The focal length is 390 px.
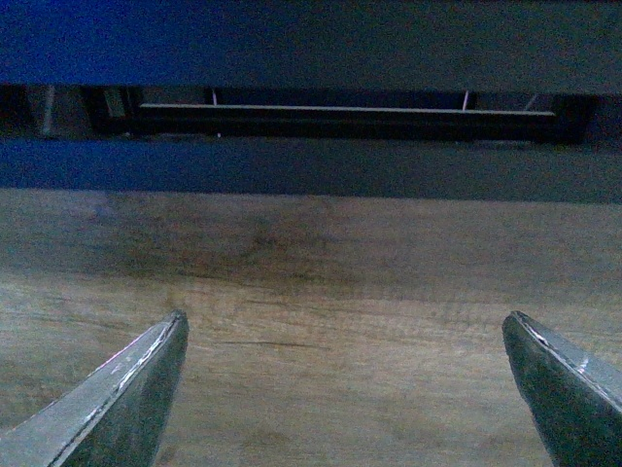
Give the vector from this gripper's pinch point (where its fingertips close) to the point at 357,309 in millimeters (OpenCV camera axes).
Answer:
(21, 23, 144)

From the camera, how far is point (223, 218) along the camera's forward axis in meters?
0.221

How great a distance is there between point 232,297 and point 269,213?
0.063 metres

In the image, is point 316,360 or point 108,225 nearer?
point 108,225

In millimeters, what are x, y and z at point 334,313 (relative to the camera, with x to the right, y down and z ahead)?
(15, 48, 247)

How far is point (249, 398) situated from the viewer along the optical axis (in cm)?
28.7

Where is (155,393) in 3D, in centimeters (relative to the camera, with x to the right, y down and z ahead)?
(-3.3, 3.3, 8.2)

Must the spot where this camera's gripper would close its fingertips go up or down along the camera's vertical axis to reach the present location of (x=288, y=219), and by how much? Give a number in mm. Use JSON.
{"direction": "up", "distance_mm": 33}

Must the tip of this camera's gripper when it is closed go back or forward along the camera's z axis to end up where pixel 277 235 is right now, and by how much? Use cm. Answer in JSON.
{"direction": "forward", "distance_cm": 12.3}

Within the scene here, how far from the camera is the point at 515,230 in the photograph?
8.48 inches

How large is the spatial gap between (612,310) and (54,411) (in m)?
0.285

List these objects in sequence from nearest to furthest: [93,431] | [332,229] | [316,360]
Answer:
[93,431]
[332,229]
[316,360]

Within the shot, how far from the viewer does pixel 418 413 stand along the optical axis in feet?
0.942

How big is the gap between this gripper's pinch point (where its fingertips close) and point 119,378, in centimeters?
5.2

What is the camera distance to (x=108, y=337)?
10.29 inches

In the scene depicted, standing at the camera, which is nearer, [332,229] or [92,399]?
[92,399]

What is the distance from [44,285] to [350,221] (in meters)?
0.199

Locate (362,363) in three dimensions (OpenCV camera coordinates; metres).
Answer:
(0.035, 0.086, 0.266)

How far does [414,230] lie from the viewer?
21.8cm

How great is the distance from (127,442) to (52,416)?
16 millimetres

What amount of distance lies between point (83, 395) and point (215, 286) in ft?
0.570

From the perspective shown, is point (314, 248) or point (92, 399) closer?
point (92, 399)

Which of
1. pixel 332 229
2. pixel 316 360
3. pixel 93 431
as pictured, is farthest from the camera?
pixel 316 360

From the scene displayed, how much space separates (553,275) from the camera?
22.6cm

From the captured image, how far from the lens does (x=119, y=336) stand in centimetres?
26.0

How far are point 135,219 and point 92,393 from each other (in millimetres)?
172

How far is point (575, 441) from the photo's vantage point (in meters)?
0.077
